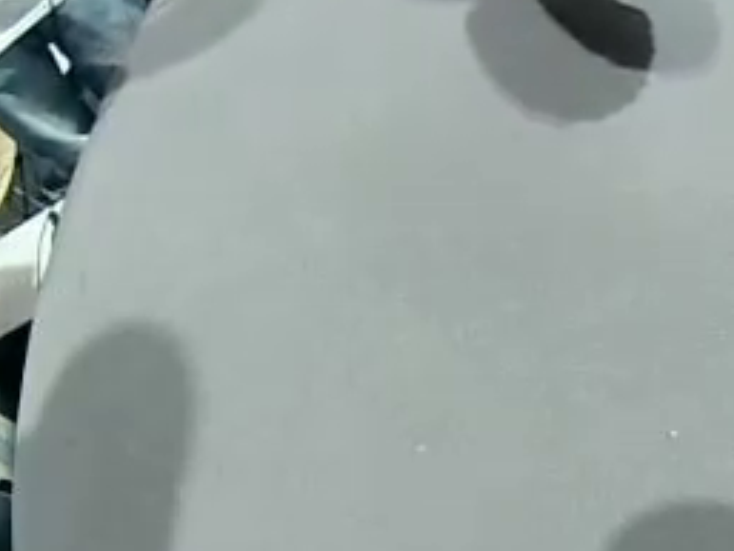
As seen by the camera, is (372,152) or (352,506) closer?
(352,506)

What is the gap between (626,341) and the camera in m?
0.226

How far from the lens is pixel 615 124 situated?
0.296 meters

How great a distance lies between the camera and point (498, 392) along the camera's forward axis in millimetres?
233

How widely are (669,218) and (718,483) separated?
0.127 meters

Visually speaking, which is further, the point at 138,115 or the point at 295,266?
the point at 138,115

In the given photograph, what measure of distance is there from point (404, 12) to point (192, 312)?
260mm

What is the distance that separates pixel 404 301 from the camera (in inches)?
10.75

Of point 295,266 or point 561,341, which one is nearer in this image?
point 561,341

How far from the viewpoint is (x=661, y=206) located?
258mm

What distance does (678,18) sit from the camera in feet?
1.116

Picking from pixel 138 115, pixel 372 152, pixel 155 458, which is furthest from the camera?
pixel 138 115

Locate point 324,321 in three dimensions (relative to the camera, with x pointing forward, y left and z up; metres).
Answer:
(0.282, 0.020, -0.020)

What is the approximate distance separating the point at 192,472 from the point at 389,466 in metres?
0.098

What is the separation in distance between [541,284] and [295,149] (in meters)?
0.180

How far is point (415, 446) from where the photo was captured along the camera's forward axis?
0.232 metres

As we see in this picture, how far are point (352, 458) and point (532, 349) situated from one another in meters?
0.086

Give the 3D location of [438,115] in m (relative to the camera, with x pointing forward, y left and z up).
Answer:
(0.340, -0.036, 0.092)

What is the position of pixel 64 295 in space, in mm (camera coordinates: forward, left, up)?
(373, 208, -4)

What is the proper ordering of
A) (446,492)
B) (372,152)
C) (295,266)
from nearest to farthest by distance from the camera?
(446,492) → (295,266) → (372,152)

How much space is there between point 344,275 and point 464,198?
69mm

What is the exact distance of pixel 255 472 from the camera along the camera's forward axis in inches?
9.89

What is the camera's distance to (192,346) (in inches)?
11.95
